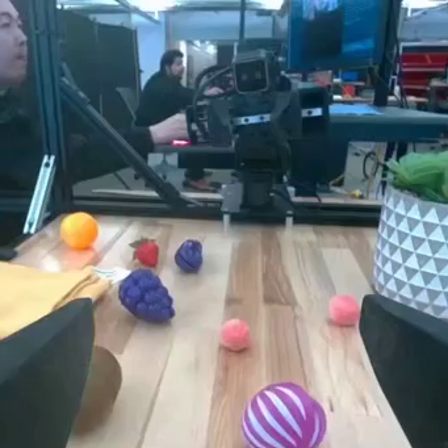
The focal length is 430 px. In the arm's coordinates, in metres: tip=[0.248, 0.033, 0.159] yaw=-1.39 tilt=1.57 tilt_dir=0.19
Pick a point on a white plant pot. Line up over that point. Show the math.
White plant pot: at (444, 242)
Spot straight below the gripper: below the picture
Offset right in the picture ≈ 0.249 m
Offset up in the picture ≈ 0.303 m
Picture right, in the arm's axes = (cos(yaw), sin(yaw)) = (cos(-1.39), sin(-1.39)) = (0.180, -0.984)
Picture up, in the arm's axes = (-sin(yaw), cos(yaw)) = (0.984, 0.180)
Move = offset right × picture right + offset up × picture up = 0.249 × (0.180, -0.984) + 0.303 × (0.984, 0.180) = (0.343, -0.190) m
Target = tip + move = (0.248, 0.033) + (0.343, -0.190) = (0.591, -0.157) m
Length of the move = √(0.343² + (-0.190)²) = 0.392 m
Lined up before moving (within 0.02 m)? 0.392 ≥ 0.02, so no
